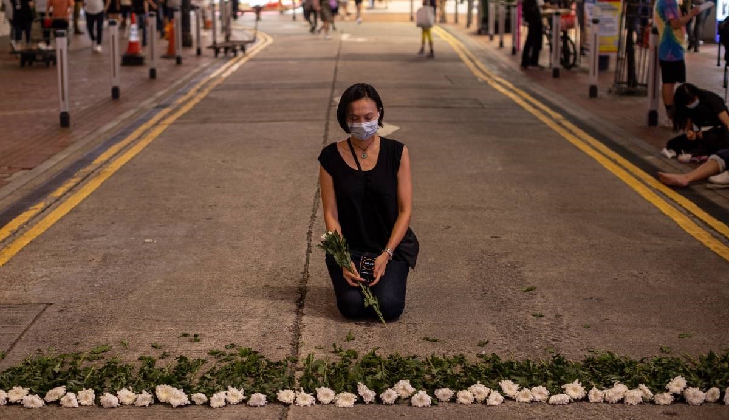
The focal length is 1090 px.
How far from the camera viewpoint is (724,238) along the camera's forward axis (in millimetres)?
8125

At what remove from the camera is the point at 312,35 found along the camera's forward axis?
32.7 meters

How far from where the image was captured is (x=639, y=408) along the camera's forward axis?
16.0 feet

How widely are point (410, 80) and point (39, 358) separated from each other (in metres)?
14.9

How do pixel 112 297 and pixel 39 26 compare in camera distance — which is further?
pixel 39 26

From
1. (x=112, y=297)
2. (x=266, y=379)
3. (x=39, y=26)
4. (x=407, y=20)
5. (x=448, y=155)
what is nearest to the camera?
(x=266, y=379)

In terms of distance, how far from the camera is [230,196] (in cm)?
960

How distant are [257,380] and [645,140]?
8621mm

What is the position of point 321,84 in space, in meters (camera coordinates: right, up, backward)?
(-0.74, 2.16, -18.89)

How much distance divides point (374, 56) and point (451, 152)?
13164 millimetres

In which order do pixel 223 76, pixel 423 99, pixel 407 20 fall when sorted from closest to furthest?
pixel 423 99, pixel 223 76, pixel 407 20

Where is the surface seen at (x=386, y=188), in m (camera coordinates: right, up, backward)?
(0.13, 0.12, -6.21)

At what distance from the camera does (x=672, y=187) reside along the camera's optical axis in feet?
33.0

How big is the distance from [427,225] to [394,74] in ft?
41.5

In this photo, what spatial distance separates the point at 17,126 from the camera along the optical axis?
13750mm

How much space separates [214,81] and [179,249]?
12.1 metres

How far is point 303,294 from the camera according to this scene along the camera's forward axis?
666 centimetres

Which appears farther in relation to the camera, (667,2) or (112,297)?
(667,2)

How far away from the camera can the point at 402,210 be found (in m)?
6.21

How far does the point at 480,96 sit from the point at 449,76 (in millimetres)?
3336

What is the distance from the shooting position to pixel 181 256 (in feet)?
24.8

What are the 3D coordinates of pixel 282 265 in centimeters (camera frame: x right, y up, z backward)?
(-55, -37, -733)

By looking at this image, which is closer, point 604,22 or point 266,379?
point 266,379
